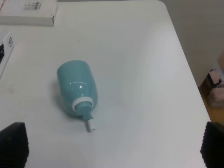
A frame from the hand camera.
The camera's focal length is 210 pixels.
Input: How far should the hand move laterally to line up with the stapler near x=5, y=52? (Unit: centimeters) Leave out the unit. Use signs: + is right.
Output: -23.5
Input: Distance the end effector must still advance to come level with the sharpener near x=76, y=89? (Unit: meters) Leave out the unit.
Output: 0.214
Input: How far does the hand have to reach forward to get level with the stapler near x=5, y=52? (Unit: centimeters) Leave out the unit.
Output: 36.2
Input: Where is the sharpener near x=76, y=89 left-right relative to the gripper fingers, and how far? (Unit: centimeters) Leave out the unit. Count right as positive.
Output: -6.1
